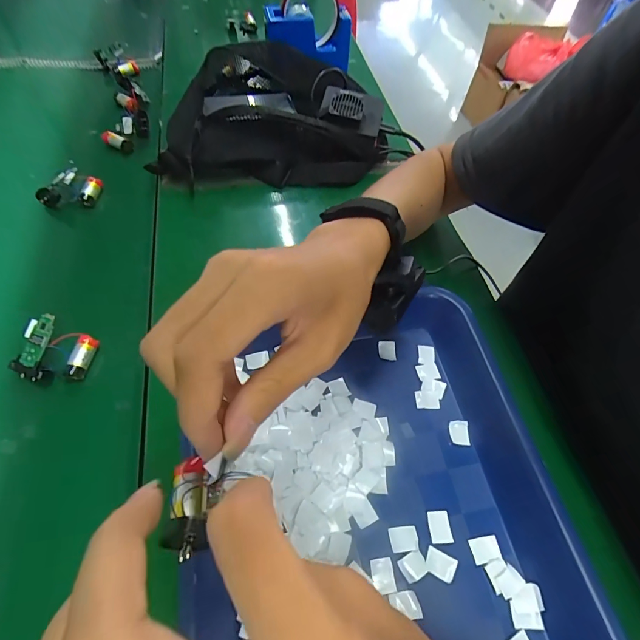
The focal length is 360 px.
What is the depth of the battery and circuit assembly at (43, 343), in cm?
29.9
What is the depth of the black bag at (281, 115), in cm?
46.7
